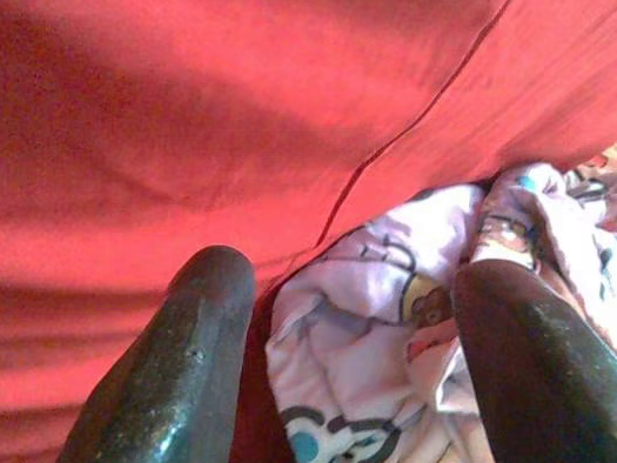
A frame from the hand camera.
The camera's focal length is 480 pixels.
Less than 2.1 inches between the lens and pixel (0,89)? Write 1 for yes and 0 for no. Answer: 0
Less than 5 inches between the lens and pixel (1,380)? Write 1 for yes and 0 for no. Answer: 0
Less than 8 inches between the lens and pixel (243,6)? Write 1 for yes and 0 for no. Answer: 1
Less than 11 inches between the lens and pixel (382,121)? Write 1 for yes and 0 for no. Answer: 1
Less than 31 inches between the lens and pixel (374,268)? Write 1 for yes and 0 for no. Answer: 1
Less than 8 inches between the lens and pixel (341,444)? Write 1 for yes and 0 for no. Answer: 0
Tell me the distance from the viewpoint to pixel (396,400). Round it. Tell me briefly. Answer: 14 inches from the camera.
